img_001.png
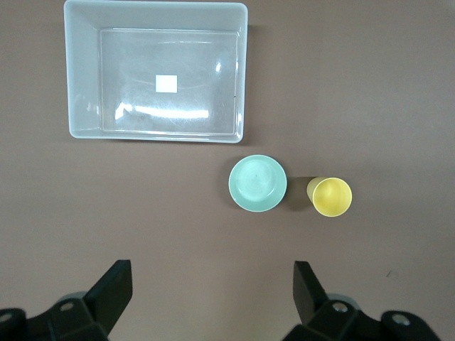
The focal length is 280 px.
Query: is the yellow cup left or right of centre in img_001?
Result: Right.
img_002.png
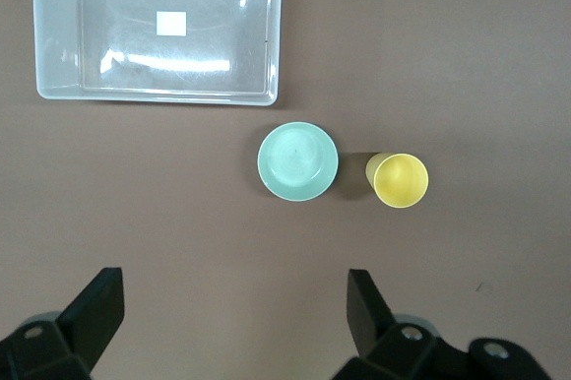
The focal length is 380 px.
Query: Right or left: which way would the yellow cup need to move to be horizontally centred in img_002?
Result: Left.
